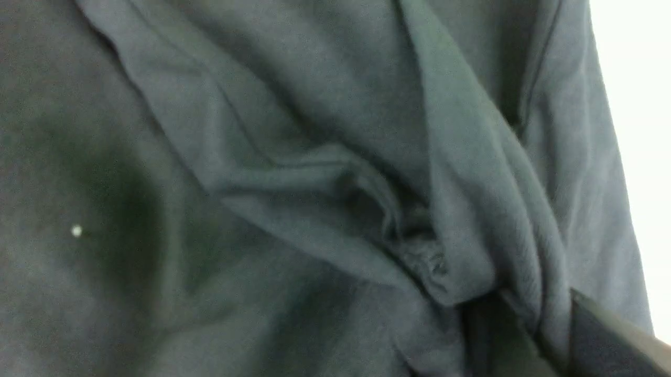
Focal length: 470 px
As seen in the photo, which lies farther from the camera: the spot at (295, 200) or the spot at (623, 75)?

The farther one is the spot at (623, 75).

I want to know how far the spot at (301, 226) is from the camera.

Its depth is about 4.6 in.

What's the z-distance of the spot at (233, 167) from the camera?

I'd estimate 4.5 in.

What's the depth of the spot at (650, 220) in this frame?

That's 6.3 in.

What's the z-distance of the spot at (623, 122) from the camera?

6.1 in or so.

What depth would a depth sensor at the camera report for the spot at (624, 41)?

Roughly 6.0 in from the viewpoint.

